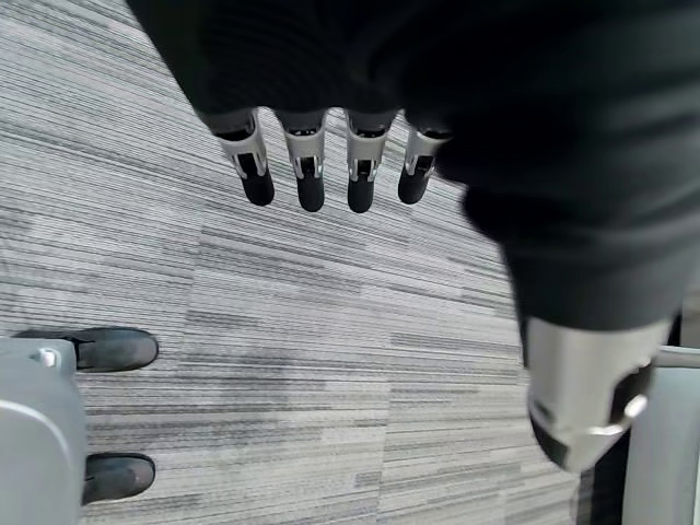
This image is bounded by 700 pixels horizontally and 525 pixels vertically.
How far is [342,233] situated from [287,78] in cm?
64.7

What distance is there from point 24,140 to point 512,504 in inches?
52.55

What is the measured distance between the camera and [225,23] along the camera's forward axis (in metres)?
0.062

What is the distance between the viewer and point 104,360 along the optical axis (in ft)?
1.634

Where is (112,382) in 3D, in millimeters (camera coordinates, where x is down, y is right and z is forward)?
(155, -380, 530)

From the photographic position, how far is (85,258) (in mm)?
522

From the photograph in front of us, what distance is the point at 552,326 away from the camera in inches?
2.65

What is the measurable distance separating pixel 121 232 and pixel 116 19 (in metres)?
0.345

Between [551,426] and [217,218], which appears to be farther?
[217,218]

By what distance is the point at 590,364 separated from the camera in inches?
2.67

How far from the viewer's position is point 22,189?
488 mm

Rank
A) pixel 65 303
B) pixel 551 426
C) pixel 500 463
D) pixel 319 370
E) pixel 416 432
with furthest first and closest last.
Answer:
pixel 500 463
pixel 416 432
pixel 319 370
pixel 65 303
pixel 551 426

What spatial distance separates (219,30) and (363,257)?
68.0cm

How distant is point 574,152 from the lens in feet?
0.160

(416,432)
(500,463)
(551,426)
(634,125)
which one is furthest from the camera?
(500,463)

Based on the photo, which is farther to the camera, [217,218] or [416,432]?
[416,432]

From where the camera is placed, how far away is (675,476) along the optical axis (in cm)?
95.6

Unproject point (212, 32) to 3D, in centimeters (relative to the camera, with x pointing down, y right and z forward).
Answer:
(-4.6, -2.7, 6.3)

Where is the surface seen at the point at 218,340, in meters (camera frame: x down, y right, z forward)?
(0.104, -0.247, 0.605)

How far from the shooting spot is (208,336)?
597 mm

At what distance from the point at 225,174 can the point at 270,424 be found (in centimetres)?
46.9

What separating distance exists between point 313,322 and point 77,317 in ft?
1.232

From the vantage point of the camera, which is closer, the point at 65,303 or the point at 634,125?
the point at 634,125
